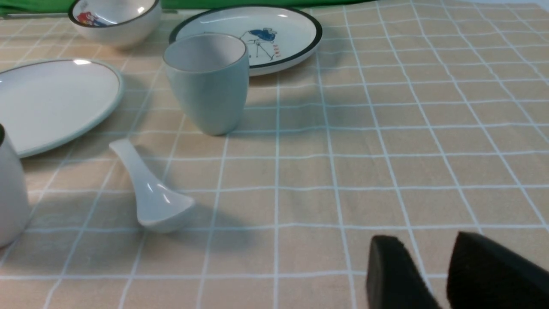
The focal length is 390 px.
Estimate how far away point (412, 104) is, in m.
0.40
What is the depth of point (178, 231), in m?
0.29
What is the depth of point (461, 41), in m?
0.50
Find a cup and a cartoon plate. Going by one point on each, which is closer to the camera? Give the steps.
Cup: pixel (206, 61), depth ≈ 37.3 cm
Cartoon plate: pixel (279, 31), depth ≈ 52.6 cm
Compare the depths: 37.3 < 52.6
Closer to the camera: cup
